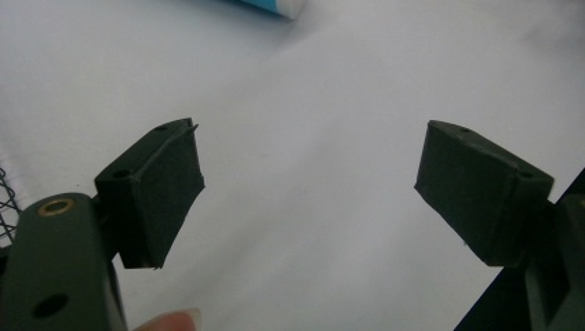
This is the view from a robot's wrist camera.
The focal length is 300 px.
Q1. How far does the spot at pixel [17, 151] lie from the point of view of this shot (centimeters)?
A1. 15.5 cm, roughly.

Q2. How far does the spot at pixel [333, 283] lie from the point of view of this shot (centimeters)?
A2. 14.7 cm, roughly.

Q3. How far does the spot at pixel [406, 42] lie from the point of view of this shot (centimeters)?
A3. 22.6 cm, roughly.

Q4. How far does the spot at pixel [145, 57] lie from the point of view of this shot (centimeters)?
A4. 19.1 cm, roughly.

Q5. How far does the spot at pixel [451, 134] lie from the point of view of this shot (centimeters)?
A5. 9.0 cm, roughly.

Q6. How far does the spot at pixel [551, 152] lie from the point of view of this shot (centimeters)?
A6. 20.1 cm, roughly.

